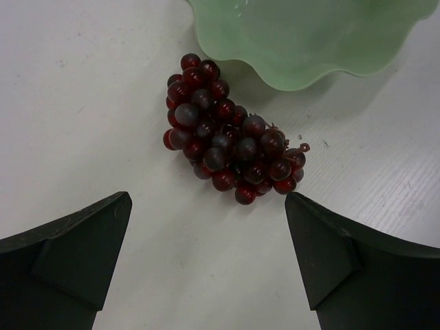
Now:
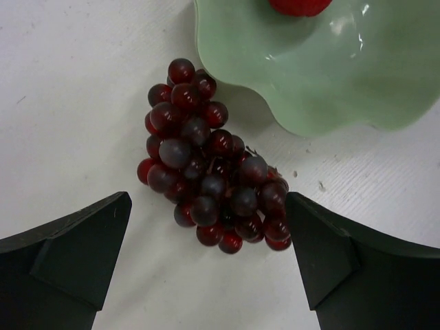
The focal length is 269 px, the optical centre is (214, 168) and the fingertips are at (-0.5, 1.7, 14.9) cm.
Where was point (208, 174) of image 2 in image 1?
[216, 134]
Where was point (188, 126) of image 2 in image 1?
[195, 95]
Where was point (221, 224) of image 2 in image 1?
[233, 174]
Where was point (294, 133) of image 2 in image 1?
[282, 90]
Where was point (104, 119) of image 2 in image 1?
[139, 114]
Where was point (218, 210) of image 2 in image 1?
[226, 158]
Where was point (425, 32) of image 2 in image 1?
out of view
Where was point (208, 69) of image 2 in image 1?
[208, 54]
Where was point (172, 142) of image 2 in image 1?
[183, 105]
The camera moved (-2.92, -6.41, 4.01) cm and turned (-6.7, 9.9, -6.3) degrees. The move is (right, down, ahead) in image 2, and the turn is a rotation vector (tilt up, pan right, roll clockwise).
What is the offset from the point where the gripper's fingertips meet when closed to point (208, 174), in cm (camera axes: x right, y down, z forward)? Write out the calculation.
In image 1: (216, 134)
Lens distortion: small
With the camera's turn undone = (216, 134) rotated by (6.7, -9.9, 6.3) degrees = (174, 99)
Shift in y = 99 - 174 = -75 px
Pixels from centre = 99 - 168 = -69 px
Depth = (focal length * move down - pixels from centre * move ahead) / shift = (269 * (-6.41) - (-69) * 4.01) / (-75) = (-1724.29 - (-276.69)) / (-75) = -1447.6 / (-75) = 19.3 cm
Right of the camera = (x - centre x) * depth / focal length = (208 - 214) * 19.3 / 269 = -0.4 cm
Down from the camera = (y - centre y) * depth / focal length = (174 - 168) * 19.3 / 269 = 0.4 cm
Offset = (right, down, depth) - fingertips = (-0.4, 0.4, 19.3) - (-0.5, 1.7, 14.9) = (0.1, -1.3, 4.4) cm
Between the fingers? no
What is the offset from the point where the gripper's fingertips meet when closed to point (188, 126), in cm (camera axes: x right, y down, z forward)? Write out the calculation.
In image 1: (195, 95)
Lens distortion: small
With the camera's turn undone = (195, 95) rotated by (6.7, -9.9, 6.3) degrees = (156, 53)
Shift in y = 53 - 126 = -73 px
Pixels from centre = 53 - 168 = -115 px
Depth = (focal length * move down - pixels from centre * move ahead) / shift = (269 * (-6.41) - (-115) * 4.01) / (-73) = (-1724.29 - (-461.15)) / (-73) = -1263.14 / (-73) = 17.3 cm
Right of the camera = (x - centre x) * depth / focal length = (188 - 214) * 17.3 / 269 = -1.7 cm
Down from the camera = (y - centre y) * depth / focal length = (126 - 168) * 17.3 / 269 = -2.7 cm
Offset = (right, down, depth) - fingertips = (-1.7, -2.7, 17.3) - (-0.5, 1.7, 14.9) = (-1.2, -4.4, 2.4) cm
Between the fingers? no
